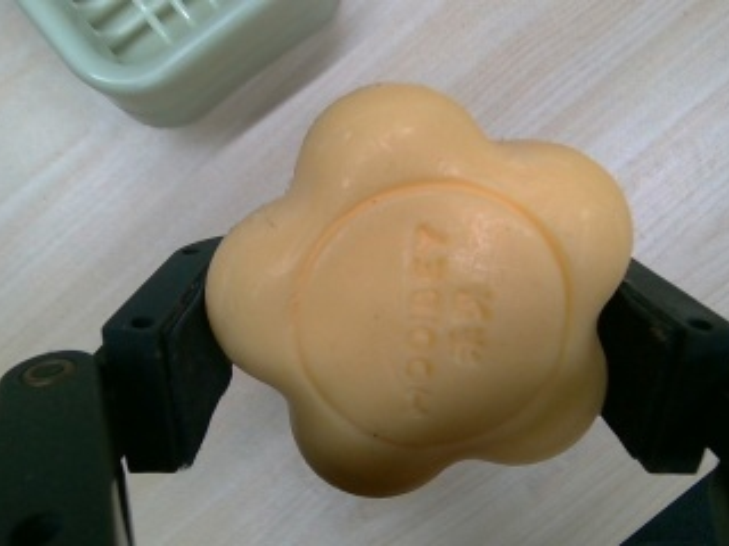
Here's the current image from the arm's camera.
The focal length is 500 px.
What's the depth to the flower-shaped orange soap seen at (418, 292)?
It's about 0.069m away.
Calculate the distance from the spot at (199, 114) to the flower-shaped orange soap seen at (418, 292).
Around 0.124m, point to point.
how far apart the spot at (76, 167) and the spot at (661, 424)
Around 0.177m, point to point.
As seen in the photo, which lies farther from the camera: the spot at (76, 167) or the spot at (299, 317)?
It's the spot at (76, 167).
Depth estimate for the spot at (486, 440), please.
The depth is 0.077m.
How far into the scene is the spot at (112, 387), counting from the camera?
The spot at (112, 387) sits about 0.073m away.
